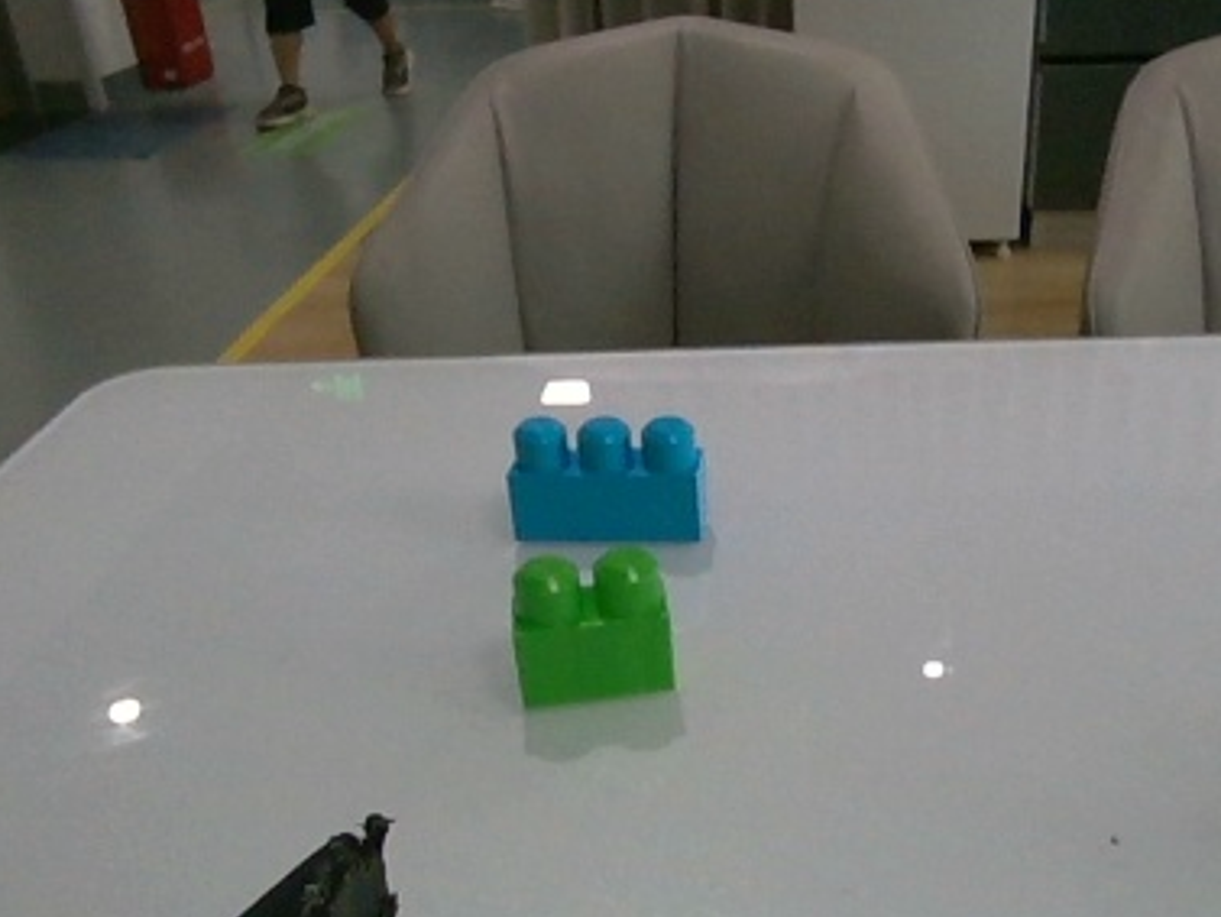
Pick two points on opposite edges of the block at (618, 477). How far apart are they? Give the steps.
True size ~ 9.6 cm
Opposite edges: (510, 477), (704, 477)
Size in pixels = 704 - 510 = 194 px
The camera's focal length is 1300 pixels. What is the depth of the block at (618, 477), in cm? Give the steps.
Depth = focal length * true size / size in pixels = 1300 * 9.6 / 194 = 64.3 cm
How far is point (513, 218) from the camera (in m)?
1.07
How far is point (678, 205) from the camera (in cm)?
108.5
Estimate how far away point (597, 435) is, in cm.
63.3
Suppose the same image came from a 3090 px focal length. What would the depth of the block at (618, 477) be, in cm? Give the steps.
Depth = focal length * true size / size in pixels = 3090 * 9.6 / 194 = 152.9 cm
